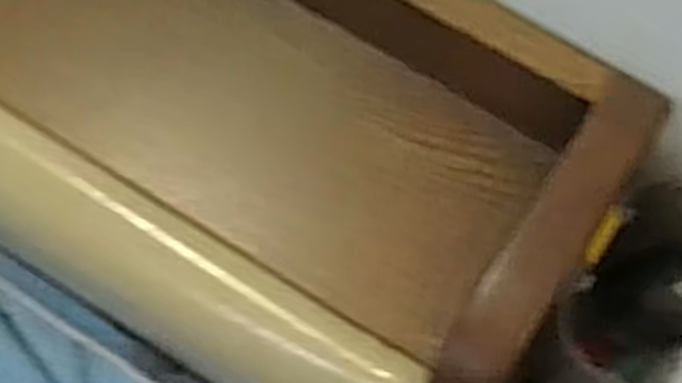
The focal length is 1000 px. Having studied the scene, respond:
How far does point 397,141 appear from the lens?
0.46 meters

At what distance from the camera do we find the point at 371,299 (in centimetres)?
43.7

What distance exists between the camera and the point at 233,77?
0.48 m

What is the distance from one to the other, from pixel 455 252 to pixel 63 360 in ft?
1.00

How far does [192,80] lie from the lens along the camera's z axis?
0.49 meters

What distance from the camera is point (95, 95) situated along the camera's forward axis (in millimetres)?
493

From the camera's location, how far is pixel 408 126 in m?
0.46

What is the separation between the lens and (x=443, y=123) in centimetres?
45.8

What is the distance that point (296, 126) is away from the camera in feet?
1.55

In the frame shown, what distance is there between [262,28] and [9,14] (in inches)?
4.74

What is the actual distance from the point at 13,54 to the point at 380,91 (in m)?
0.18

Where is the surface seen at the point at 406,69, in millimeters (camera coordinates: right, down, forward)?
(31, -56, 467)

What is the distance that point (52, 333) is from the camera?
0.65 metres

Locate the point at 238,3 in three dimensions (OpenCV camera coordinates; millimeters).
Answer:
(-47, -88, 493)

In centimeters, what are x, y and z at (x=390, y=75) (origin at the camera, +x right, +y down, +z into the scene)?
(2.4, -5.3, 46.8)

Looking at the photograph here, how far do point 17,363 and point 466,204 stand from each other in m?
0.33
